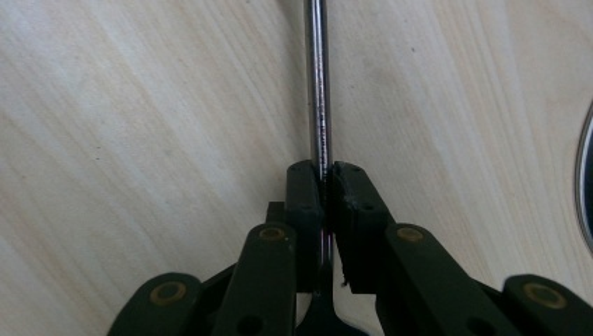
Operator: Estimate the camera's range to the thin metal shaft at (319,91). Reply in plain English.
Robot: The distance between the lens and the thin metal shaft at (319,91) is 94 millimetres.
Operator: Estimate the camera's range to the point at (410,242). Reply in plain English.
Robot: The distance between the lens and the point at (410,242) is 68 millimetres.
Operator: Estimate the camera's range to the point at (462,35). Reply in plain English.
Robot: The distance between the lens and the point at (462,35) is 113 millimetres.
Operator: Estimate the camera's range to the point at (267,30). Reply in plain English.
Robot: The distance between the lens and the point at (267,30) is 102 millimetres.
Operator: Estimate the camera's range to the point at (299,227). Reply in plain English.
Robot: The distance between the lens and the point at (299,227) is 73 millimetres.
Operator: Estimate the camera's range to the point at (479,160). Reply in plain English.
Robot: The distance between the lens and the point at (479,160) is 125 millimetres.
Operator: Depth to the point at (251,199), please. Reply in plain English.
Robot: Relative to the camera, the point at (251,199) sits at a depth of 113 millimetres.
